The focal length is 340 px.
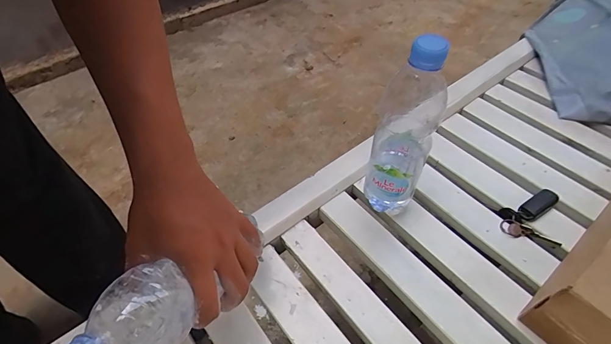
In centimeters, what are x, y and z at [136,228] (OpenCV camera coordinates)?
(-13.8, 4.6, 28.1)

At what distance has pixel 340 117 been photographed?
121.5cm

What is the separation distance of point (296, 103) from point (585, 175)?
3.013 ft

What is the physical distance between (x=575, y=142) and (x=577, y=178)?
8.3 cm

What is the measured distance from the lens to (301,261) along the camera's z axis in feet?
1.46

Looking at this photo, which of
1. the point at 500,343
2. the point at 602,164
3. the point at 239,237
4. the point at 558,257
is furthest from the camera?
the point at 602,164

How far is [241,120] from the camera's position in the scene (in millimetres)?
1205

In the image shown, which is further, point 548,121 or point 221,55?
point 221,55

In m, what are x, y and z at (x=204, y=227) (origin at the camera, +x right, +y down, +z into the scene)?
(-0.082, 0.045, 0.279)

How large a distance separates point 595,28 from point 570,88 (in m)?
0.23

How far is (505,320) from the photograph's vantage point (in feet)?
1.27

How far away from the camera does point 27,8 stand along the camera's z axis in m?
1.34

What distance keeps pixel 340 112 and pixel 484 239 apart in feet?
2.74

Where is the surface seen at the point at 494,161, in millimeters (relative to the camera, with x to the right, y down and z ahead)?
(299, -16, 544)

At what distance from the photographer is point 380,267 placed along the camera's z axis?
0.43m

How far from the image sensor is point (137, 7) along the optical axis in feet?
0.98

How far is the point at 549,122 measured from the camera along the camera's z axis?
23.78 inches

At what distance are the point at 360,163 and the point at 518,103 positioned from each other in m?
0.35

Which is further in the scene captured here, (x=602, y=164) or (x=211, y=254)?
(x=602, y=164)

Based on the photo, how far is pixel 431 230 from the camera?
463mm

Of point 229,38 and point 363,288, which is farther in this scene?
point 229,38

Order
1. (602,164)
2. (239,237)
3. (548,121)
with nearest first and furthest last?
(239,237) < (602,164) < (548,121)

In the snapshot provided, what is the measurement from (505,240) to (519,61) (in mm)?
444
